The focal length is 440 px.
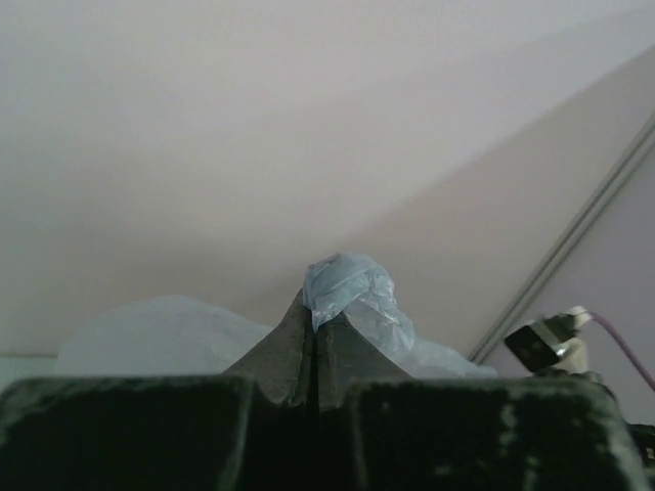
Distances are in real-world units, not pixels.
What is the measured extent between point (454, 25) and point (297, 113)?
0.24 metres

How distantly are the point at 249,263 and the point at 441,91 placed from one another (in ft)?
1.33

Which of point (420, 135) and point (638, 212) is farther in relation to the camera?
point (638, 212)

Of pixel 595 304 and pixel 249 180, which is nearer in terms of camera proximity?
pixel 249 180

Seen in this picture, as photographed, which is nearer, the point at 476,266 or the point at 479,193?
the point at 479,193

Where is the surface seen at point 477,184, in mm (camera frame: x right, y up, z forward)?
(264, 107, 778)

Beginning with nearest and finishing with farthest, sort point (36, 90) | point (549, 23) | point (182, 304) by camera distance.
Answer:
point (36, 90)
point (549, 23)
point (182, 304)

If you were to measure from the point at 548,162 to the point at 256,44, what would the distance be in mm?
556

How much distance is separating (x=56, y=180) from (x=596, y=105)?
841 millimetres

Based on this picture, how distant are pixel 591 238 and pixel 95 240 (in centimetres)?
91.4

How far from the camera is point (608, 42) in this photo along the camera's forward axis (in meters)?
0.67

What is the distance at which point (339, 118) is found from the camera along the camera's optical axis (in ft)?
2.05

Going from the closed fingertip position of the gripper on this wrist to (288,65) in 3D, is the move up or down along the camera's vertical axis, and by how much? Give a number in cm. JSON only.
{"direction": "up", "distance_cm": 24.7}

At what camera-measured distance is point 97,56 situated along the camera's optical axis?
1.612ft

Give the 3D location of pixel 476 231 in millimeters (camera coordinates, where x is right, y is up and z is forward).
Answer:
(287, 27, 851)

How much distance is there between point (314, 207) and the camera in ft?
2.33

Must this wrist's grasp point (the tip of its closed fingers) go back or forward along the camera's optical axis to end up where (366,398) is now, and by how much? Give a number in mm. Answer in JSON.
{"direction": "back", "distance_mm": 115}

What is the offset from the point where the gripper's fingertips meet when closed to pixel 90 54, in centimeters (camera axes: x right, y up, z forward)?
(-26.4, 23.3, 33.9)

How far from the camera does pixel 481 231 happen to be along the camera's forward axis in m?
0.86

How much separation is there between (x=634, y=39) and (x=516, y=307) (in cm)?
57.6

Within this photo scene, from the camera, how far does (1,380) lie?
692 millimetres

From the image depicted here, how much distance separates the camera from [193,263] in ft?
2.33

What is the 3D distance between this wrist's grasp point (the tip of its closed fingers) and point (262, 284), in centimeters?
64.4

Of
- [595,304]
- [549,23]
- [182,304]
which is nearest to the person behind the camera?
[549,23]

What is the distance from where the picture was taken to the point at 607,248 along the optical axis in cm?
86.6

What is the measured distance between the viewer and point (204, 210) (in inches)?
25.89

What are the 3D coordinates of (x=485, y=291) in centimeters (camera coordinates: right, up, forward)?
(34.9, -10.1, 97.5)
